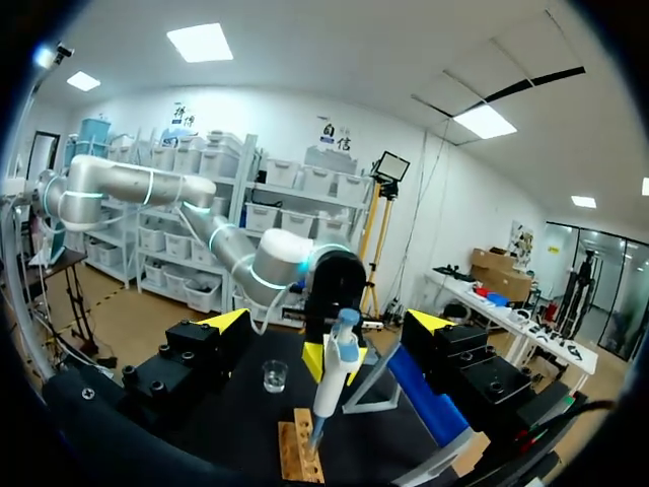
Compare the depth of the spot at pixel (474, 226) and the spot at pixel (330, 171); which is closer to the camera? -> The spot at pixel (330, 171).
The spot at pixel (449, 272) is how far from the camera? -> 2.15 meters.
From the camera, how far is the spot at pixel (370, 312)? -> 2.65 meters.
